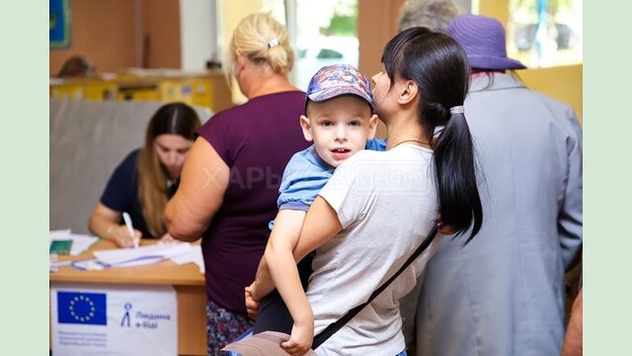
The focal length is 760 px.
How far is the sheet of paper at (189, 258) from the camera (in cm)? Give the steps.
Edges: (170, 259), (203, 259)
True size ≈ 13.6 cm
Apparent size = 203 - 170 = 33 px
Distance from the camera = focal length · true size / apparent size = 760 · 13.6 / 33 = 313.2 cm
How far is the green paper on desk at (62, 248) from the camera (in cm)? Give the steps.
Edges: (49, 247), (71, 247)
True size ≈ 9.5 cm
Apparent size = 71 - 49 = 22 px
Distance from the camera = focal length · true size / apparent size = 760 · 9.5 / 22 = 328.2 cm
